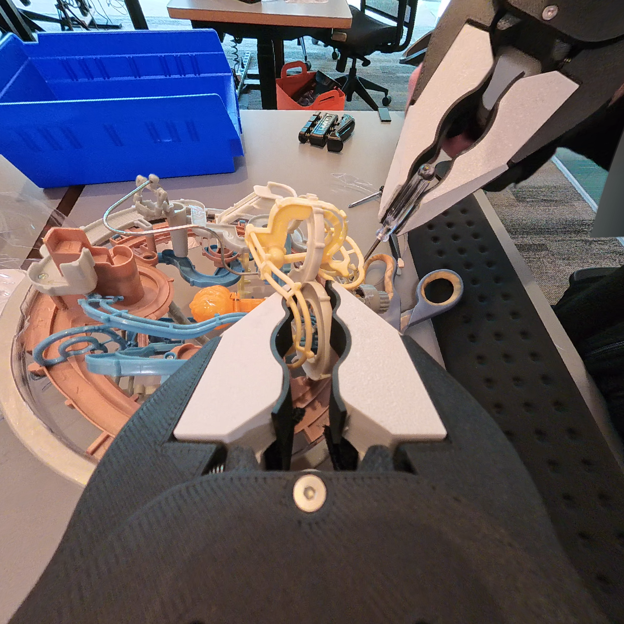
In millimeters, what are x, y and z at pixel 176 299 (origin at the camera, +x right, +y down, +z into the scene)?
(-144, -13, 278)

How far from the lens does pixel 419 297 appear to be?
0.267 m

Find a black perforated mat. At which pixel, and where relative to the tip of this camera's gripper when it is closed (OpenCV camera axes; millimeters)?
(506, 337), offset (185, 40, 98)

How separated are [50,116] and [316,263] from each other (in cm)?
38.1

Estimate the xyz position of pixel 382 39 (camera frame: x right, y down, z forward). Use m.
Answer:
(0.417, -1.617, 1.552)

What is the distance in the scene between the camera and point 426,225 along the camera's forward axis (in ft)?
1.078

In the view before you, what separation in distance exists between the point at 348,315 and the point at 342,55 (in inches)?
88.95

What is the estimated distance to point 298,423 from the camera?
14.4cm

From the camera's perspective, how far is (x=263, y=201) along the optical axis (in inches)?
7.09

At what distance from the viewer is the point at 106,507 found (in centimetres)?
5.1

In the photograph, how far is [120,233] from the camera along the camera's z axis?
15.7 cm

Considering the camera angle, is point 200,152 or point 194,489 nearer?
point 194,489

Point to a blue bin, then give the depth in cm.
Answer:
(118, 111), 29.6 cm

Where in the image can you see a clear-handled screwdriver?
(401, 209)

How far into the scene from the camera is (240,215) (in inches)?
7.36

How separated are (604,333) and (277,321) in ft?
1.090

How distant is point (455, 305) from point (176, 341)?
0.251 metres

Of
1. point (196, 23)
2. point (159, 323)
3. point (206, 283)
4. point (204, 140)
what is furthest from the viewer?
point (196, 23)

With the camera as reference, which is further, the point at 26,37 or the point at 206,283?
the point at 26,37

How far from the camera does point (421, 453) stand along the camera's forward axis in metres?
0.059
